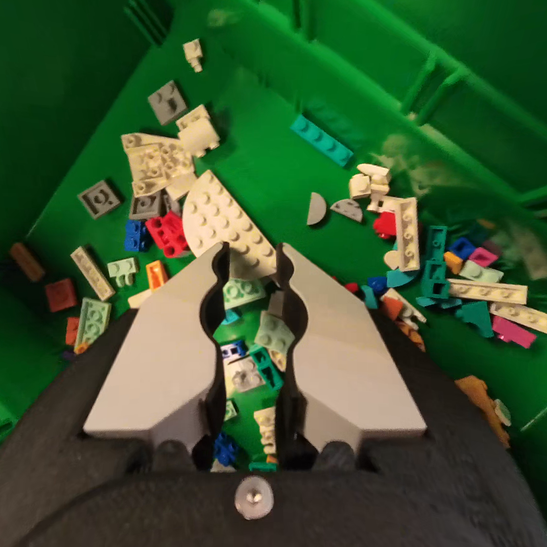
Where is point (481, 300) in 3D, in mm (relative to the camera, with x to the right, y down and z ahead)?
(92, 12, 148)

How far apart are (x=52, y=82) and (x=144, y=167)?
0.05 meters

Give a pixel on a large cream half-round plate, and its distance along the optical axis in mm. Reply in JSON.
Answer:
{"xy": [218, 223], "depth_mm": 155}

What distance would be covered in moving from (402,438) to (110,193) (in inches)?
6.84

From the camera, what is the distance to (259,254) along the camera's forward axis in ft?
0.51

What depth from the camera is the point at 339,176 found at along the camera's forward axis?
0.518 ft

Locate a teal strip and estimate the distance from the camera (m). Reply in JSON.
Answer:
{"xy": [322, 141], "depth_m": 0.154}

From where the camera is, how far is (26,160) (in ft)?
0.50

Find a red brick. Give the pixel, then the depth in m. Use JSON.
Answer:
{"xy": [167, 232], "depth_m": 0.164}

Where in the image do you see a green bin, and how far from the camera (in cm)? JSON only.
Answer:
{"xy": [0, 95], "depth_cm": 12.7}

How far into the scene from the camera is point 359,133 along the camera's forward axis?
5.30 inches

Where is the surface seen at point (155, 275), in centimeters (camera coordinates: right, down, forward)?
(-6.4, 0.1, 16.9)

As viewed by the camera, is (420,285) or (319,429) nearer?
(319,429)

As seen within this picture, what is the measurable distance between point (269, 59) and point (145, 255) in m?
0.11

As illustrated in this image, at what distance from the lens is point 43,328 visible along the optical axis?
18.1 centimetres

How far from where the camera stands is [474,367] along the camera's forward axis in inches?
6.10

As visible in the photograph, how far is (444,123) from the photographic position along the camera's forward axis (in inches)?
3.90

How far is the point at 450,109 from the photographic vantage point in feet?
0.30

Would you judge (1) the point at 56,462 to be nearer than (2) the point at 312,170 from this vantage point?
Yes

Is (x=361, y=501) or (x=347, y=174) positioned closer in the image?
(x=361, y=501)

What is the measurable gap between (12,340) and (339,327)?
6.86 inches
